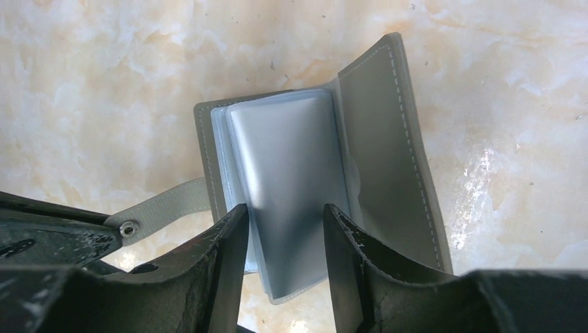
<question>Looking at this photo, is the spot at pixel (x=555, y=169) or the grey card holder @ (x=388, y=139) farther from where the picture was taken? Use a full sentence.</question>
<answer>Out of the spot at pixel (x=555, y=169) and the grey card holder @ (x=388, y=139), the one further from the camera is the spot at pixel (x=555, y=169).</answer>
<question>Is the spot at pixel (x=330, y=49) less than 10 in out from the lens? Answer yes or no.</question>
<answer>yes</answer>
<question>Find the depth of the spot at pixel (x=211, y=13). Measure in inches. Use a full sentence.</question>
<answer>From the viewpoint of this photo, the spot at pixel (x=211, y=13) is 7.5 in away.</answer>
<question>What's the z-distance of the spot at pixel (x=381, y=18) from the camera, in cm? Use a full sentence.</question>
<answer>Relative to the camera, the spot at pixel (x=381, y=18) sits at a depth of 16.2 cm.</answer>
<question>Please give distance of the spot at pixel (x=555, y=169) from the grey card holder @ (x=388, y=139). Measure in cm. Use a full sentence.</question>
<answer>Between the spot at pixel (x=555, y=169) and the grey card holder @ (x=388, y=139), the distance is 9.6 cm.</answer>
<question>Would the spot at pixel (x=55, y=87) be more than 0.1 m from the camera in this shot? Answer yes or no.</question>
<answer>yes</answer>
